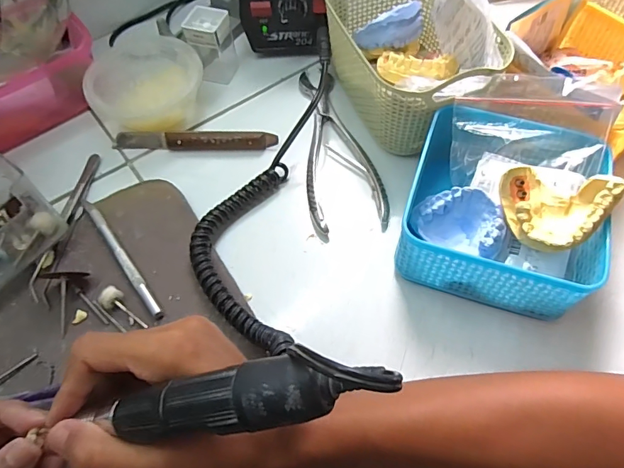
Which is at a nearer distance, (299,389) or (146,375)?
(299,389)

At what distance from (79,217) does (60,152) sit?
0.267ft

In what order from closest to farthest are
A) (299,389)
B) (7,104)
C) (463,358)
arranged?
(299,389)
(463,358)
(7,104)

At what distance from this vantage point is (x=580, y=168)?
1.009 feet

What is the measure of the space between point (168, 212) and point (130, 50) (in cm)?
18.1

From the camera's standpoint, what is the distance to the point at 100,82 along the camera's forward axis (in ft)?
1.35

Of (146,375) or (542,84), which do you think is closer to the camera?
(146,375)

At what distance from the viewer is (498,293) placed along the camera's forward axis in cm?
29.8

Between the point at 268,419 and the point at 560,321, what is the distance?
235 mm

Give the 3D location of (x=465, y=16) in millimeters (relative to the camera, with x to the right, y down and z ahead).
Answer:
(134, -189, 374)

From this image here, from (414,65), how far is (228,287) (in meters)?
0.24

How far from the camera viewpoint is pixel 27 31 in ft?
1.28

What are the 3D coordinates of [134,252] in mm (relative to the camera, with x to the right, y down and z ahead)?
(-139, 15, 353)

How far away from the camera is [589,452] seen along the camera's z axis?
0.702 feet

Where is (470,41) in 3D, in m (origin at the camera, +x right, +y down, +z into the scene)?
(0.140, -0.170, 0.380)

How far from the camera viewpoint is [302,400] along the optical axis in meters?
0.17

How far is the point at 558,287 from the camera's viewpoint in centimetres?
26.7

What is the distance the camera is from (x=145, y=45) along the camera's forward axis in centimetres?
44.7

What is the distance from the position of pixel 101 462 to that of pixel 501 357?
0.25 meters

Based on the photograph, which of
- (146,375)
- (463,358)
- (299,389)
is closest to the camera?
(299,389)

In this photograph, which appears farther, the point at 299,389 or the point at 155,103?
the point at 155,103

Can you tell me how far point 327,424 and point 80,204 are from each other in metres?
0.28

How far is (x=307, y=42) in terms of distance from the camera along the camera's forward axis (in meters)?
0.45
